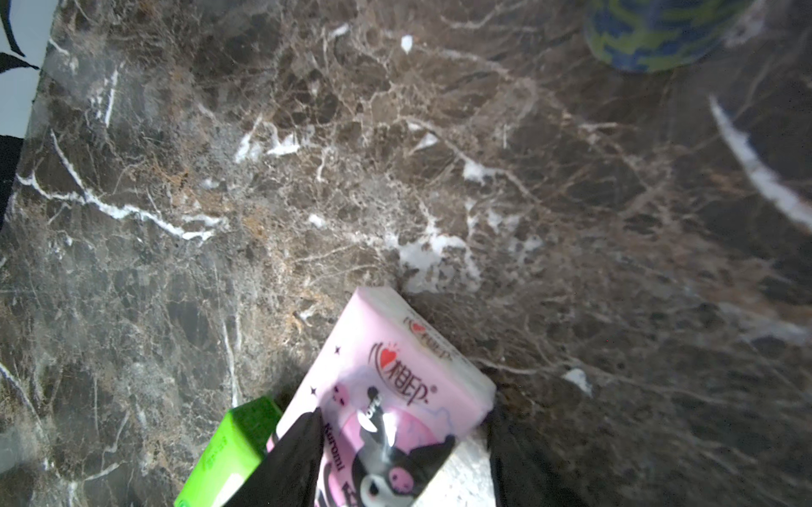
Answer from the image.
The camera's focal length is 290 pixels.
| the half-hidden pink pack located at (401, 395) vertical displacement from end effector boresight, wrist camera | 0.018 meters up |
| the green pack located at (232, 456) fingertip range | 0.070 meters |
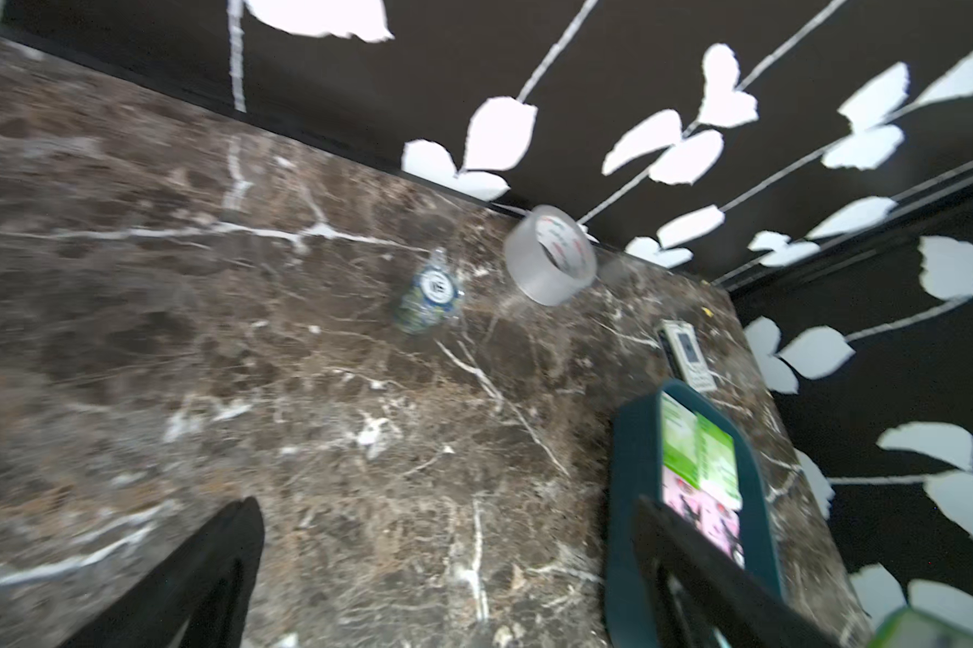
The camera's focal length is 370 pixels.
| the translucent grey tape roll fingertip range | 0.323 meters |
